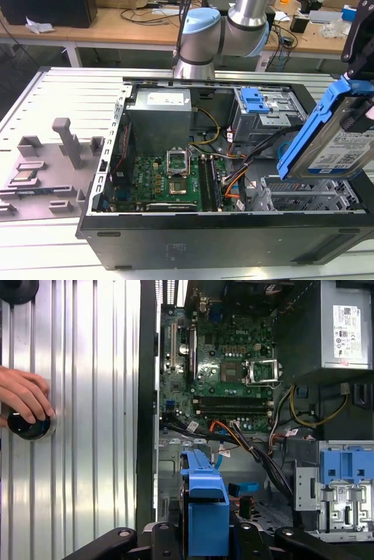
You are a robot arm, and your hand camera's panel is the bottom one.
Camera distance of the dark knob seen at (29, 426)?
15.6 inches
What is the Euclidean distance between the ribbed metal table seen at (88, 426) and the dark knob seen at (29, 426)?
3.9 inches
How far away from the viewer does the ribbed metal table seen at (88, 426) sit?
18.0 inches
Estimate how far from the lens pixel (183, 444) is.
12.4 inches
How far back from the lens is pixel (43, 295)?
18.1 inches
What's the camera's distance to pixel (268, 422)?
18.2 inches
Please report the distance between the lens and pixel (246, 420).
17.8 inches
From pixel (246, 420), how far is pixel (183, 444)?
7.4 inches
